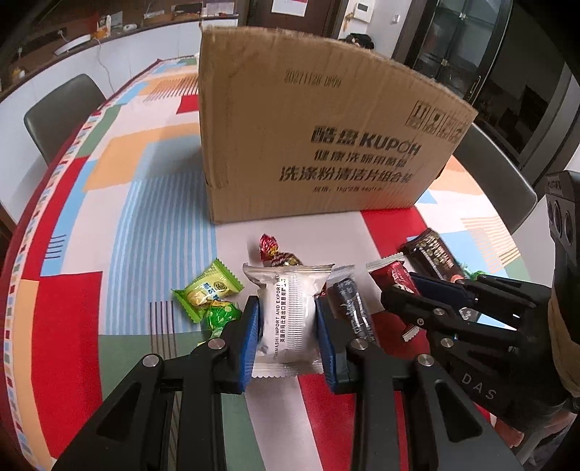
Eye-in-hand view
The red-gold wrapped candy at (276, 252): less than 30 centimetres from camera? yes
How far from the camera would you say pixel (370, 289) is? 17.5 centimetres
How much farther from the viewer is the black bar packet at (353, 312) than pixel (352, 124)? 2.2 centimetres
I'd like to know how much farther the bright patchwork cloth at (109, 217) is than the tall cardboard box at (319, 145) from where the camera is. 3.2 centimetres
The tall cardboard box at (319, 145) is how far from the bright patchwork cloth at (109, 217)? 20.3 centimetres
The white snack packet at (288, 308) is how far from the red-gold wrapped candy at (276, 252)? 6.6 centimetres
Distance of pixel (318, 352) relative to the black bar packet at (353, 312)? 5.6 centimetres
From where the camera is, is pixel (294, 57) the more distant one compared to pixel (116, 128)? no
